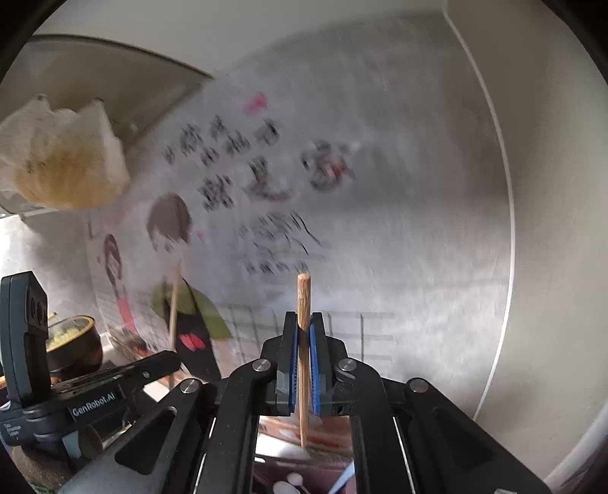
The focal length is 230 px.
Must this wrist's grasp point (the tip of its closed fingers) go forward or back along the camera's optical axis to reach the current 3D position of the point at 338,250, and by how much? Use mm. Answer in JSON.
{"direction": "forward", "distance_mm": 134}

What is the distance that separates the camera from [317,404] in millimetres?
64

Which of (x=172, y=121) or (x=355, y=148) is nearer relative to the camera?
(x=355, y=148)

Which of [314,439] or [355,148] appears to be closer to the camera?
[355,148]

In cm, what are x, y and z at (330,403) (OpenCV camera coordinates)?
(0.9, 4.6, 6.3)

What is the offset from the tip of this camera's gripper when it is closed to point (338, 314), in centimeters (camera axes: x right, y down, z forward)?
(4.3, 3.3, 14.9)

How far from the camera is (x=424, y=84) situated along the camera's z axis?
0.587ft

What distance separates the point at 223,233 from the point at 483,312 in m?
0.360

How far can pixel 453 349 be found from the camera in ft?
0.737

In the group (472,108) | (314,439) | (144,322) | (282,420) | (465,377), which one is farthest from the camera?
(144,322)

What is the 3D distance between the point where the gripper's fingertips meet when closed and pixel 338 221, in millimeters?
154

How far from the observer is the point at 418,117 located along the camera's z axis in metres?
0.194

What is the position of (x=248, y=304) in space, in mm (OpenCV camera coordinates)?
(-81, 69, 336)

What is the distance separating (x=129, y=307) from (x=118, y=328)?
25.7 cm

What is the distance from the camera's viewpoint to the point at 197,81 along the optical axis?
0.291 m

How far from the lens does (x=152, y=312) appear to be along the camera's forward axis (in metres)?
0.488

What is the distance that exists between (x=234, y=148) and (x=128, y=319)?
67.6 centimetres

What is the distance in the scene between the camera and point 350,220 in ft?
0.822

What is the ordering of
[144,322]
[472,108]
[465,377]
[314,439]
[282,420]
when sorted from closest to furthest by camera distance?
[472,108] → [465,377] → [314,439] → [282,420] → [144,322]

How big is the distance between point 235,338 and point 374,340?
0.227 metres

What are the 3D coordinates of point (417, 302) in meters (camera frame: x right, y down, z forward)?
(0.128, 0.050, 0.236)

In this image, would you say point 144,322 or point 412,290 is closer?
point 412,290

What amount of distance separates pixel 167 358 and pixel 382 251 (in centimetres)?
23.5

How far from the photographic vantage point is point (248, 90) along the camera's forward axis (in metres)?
0.265

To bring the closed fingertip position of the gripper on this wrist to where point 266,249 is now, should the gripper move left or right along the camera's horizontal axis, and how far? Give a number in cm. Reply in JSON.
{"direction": "left", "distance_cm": 4.9}

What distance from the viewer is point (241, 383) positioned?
0.065 m

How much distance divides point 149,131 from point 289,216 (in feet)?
1.318
